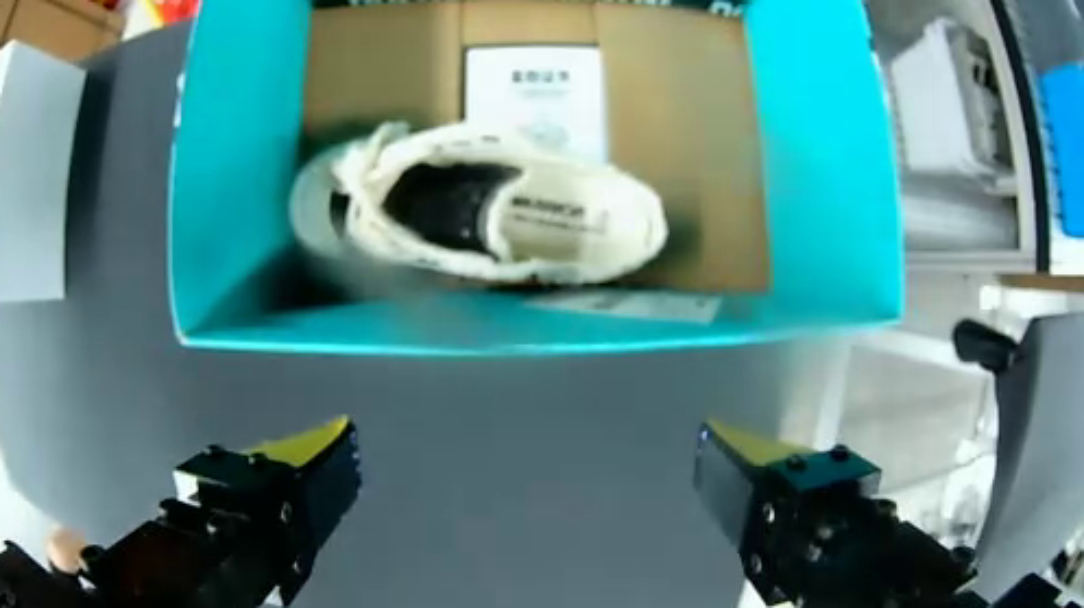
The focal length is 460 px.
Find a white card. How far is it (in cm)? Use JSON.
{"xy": [537, 90], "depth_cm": 34.6}
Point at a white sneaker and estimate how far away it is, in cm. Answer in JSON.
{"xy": [465, 199], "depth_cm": 27.1}
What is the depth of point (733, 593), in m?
0.36
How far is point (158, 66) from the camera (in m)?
0.34
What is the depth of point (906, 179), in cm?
35.5
